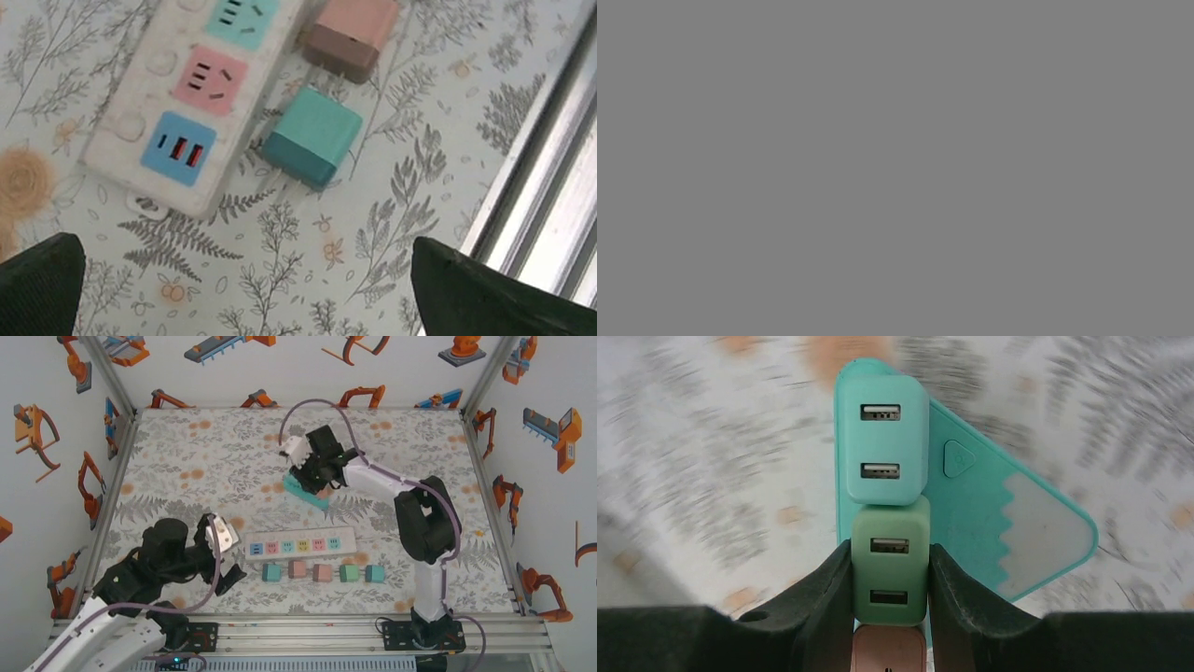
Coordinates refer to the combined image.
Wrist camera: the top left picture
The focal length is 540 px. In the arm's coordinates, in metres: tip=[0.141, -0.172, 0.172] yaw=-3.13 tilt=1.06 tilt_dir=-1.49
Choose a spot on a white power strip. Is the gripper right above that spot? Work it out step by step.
White power strip: at (218, 40)
Going straight down, the gripper lands at: (282, 263)
Gap right in the picture ~ -0.033 m
Gap up in the picture ~ 0.124 m
Picture right, in the arm's axes = (cos(yaw), sin(yaw)) = (cos(-3.13), sin(-3.13)) = (-1.000, -0.012)
Picture up, in the arm's axes = (-sin(yaw), cos(yaw)) = (0.012, -1.000)
Move = gap right * picture right + gap up * picture up = -0.033 * (-1.000, -0.012) + 0.124 * (0.012, -1.000) = (0.034, -0.124) m
Goal = tip + move = (0.141, -0.172) + (0.034, -0.124) = (0.175, -0.296) m
Distance to move = sqrt(0.034**2 + (-0.124)**2) = 0.129 m
Lined up (within 0.02 m)? 0.129 >= 0.02, so no
